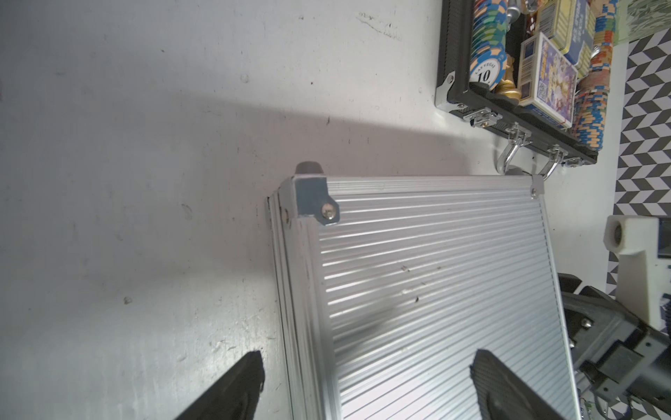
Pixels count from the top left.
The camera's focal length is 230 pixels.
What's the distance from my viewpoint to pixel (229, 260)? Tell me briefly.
Pixel (229, 260) is at a depth of 13.7 cm.
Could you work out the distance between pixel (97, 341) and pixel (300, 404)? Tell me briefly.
Pixel (300, 404) lies at a distance from pixel (97, 341) of about 10.2 cm.
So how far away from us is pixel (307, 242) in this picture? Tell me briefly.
The z-distance from the camera to pixel (307, 242) is 10.8 cm.
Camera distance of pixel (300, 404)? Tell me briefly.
Pixel (300, 404) has a depth from the camera of 12.7 cm.
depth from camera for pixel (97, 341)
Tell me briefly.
In this image, the depth of pixel (97, 341) is roughly 11.0 cm.
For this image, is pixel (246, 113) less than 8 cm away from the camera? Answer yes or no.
No
